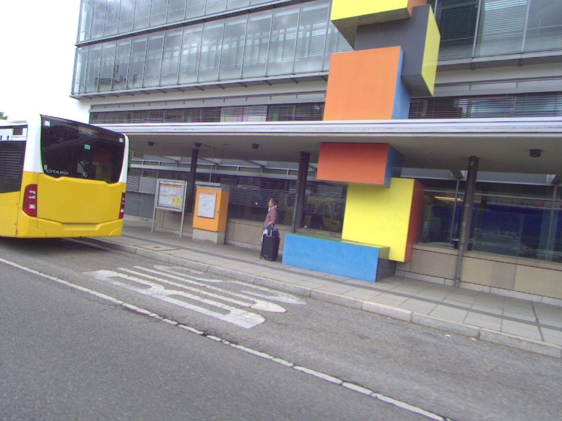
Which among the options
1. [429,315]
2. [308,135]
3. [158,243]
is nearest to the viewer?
[429,315]

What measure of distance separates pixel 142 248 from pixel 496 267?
8.88m

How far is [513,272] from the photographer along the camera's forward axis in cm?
943

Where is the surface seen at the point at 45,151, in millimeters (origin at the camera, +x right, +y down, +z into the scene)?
(-5095, -1232, 8056)

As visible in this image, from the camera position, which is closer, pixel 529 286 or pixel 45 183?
pixel 45 183

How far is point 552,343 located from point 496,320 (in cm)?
98

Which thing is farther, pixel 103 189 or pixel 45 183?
pixel 103 189

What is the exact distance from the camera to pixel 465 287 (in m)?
9.90

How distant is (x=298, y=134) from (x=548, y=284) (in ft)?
21.8

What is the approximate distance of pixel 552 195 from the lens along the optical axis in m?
12.7

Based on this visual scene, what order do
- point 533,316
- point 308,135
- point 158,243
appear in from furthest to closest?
point 158,243, point 308,135, point 533,316

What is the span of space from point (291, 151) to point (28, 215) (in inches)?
296

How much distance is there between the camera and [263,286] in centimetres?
789

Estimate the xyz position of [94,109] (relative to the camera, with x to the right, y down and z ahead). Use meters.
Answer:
(-11.79, -6.12, 23.75)

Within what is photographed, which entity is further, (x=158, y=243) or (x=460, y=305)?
(x=158, y=243)

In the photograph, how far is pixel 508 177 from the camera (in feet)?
43.2

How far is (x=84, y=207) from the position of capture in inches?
354

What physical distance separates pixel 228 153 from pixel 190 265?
6509 millimetres

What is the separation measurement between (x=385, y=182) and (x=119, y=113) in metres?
18.8

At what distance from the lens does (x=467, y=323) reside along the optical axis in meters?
6.32

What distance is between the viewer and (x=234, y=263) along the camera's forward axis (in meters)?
9.42

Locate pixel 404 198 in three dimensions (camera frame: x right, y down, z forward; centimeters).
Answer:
(306, -30, 986)

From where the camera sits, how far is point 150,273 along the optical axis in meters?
7.88
